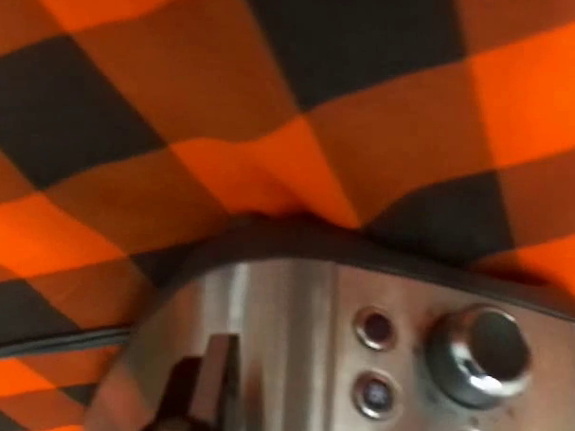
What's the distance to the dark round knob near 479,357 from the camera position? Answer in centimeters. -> 16.7 centimeters
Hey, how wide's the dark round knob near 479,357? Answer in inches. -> 1.0 inches
